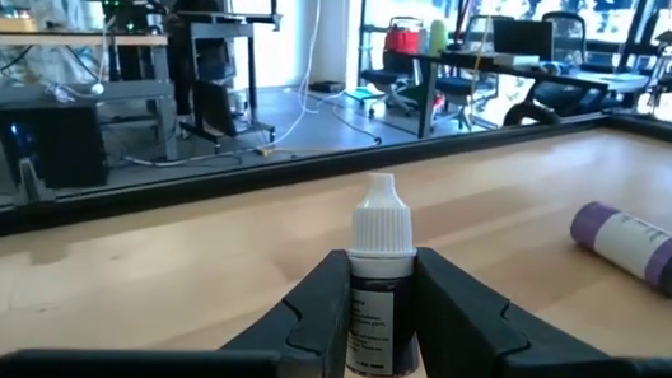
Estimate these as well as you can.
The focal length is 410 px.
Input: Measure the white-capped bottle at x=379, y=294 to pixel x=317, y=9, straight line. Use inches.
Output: My estimate is 207 inches.
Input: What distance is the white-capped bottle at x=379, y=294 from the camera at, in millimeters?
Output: The depth is 93 millimeters.
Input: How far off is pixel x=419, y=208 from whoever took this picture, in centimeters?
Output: It's roughly 37 centimeters from the lens.
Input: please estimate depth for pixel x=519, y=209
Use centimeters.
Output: That's 38 centimeters.
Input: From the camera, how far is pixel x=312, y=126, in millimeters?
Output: 3869 millimeters or so.
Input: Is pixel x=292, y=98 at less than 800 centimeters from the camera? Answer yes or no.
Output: yes
